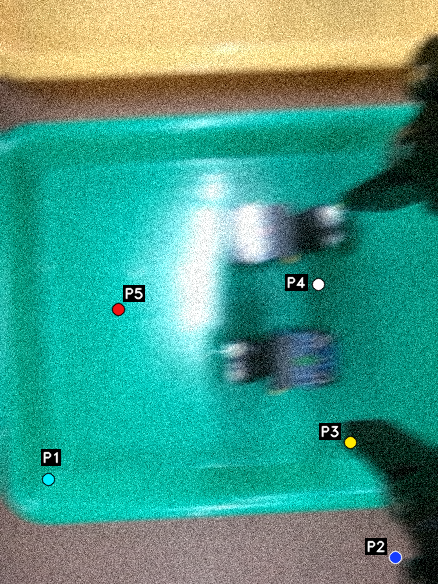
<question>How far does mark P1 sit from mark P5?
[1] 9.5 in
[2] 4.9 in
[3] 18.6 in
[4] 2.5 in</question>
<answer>2</answer>
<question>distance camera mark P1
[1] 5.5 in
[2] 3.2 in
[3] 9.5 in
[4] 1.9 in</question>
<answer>3</answer>
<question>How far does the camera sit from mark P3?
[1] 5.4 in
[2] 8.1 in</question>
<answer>1</answer>
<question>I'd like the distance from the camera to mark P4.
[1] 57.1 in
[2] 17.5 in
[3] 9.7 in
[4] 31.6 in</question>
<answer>3</answer>
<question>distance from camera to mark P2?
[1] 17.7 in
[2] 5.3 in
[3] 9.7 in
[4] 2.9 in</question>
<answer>3</answer>
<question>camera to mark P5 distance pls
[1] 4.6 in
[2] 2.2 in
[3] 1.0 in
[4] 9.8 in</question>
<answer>4</answer>
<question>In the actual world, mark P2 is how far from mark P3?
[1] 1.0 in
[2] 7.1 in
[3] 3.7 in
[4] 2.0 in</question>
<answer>2</answer>
